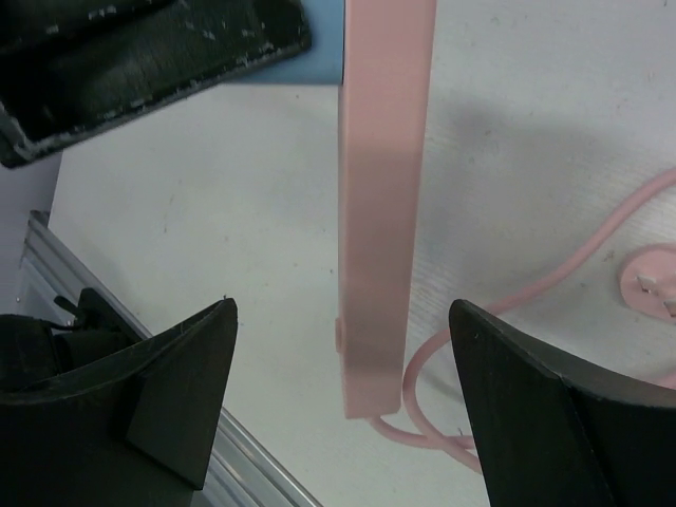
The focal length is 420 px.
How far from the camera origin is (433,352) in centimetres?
27.6

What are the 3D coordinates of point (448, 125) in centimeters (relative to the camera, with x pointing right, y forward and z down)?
(6.7, 27.3, -8.9)

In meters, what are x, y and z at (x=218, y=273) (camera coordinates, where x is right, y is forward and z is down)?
(-0.122, 0.396, 0.012)

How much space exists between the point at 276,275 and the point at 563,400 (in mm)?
299

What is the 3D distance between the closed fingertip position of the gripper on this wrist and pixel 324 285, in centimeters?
18.0

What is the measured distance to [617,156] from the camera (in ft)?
0.731

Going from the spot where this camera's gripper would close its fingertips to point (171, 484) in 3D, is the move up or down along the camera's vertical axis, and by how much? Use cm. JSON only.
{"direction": "down", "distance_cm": 3.3}

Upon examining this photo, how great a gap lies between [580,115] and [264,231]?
0.249 m

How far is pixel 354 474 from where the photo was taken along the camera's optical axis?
12.46 inches

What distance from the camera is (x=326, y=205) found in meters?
0.326

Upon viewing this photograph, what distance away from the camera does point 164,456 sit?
0.087m

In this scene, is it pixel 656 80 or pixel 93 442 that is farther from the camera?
pixel 656 80

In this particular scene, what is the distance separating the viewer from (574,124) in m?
0.234

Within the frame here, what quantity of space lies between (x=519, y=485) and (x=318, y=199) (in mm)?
266

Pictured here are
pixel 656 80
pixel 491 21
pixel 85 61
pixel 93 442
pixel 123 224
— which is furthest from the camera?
pixel 123 224

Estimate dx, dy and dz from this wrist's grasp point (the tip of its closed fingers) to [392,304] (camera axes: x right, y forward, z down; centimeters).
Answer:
(1.9, 0.8, -0.1)

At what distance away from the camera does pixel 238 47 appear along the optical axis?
0.114 meters

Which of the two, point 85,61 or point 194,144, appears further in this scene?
point 194,144

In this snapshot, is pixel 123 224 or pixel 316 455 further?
pixel 123 224

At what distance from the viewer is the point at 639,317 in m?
0.218

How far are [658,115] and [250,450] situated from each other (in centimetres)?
38.4

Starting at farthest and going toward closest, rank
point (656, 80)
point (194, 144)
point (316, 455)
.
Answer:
point (194, 144) > point (316, 455) > point (656, 80)

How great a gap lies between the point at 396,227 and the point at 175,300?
1.154 ft

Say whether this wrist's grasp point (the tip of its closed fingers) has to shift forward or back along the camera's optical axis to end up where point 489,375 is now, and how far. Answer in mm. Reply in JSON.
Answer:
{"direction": "back", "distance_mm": 40}

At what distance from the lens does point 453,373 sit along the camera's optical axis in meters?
0.274

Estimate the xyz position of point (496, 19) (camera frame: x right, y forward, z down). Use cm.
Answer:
(9.4, 25.6, -15.0)

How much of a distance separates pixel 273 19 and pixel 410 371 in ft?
0.755
